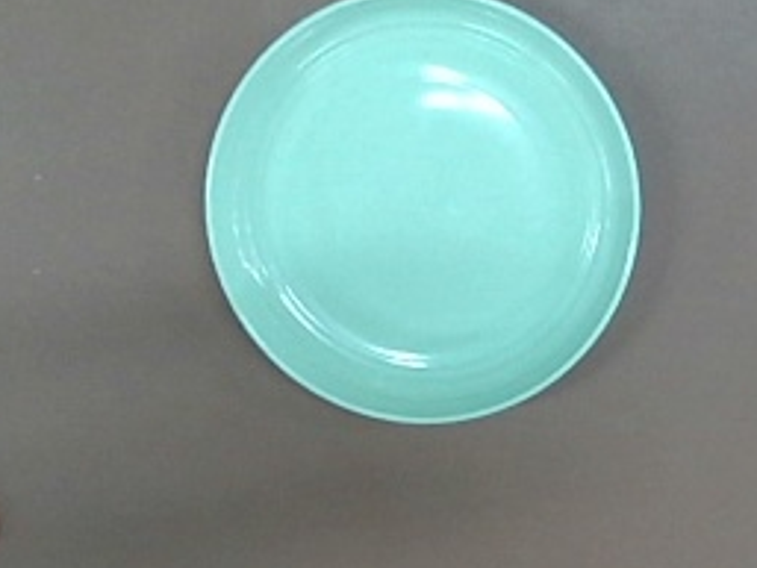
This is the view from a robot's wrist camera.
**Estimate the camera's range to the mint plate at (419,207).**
Estimated at 539 mm.

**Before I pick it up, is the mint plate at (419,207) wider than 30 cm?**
no

